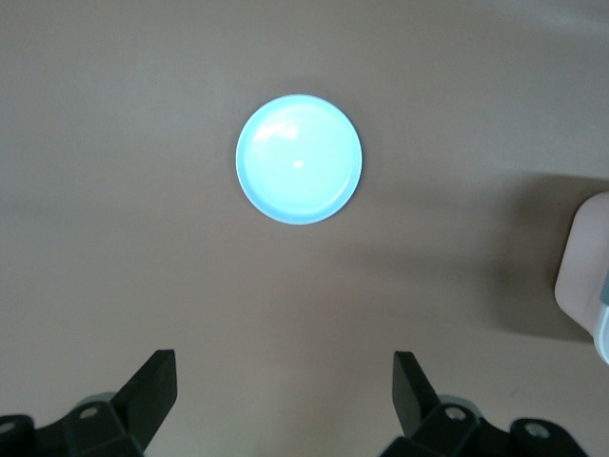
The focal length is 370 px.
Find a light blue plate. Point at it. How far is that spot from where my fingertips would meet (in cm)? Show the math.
Where the fingertips would meet: at (284, 372), depth ≈ 16.4 cm
Light blue plate: at (299, 148), depth ≈ 54.7 cm
Forward = object depth − fingertip depth = 54.7 − 16.4 = 38.3 cm
Right of the fingertips ≈ -0.2 cm
Down from the fingertips ≈ -18.7 cm
Distance = √(forward² + right² + down²) = √(38.3² + (-0.2)² + (-18.7)²) = 42.6 cm
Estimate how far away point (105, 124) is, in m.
0.56
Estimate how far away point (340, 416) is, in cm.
65.0
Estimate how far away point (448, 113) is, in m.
0.53
